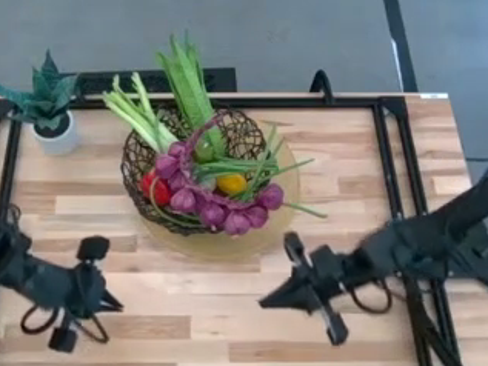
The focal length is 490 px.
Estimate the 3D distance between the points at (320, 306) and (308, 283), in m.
0.041
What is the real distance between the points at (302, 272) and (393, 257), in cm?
13.9
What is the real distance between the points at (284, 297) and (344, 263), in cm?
10.4
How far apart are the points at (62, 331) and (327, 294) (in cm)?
40.0
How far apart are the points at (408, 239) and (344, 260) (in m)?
0.104
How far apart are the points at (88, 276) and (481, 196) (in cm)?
58.3
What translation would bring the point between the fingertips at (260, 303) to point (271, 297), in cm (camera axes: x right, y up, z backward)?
1.6, 1.0, 0.4
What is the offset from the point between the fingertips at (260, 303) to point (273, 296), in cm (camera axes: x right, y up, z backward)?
1.8, 1.3, 0.4
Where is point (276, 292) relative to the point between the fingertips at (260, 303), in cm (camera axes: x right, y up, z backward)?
2.3, 1.7, 0.3
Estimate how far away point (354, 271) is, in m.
0.734
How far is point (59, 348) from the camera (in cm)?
72.2
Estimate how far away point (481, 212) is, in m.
0.708
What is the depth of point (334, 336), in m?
0.678
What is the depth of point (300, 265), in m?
0.756
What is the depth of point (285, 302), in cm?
73.5
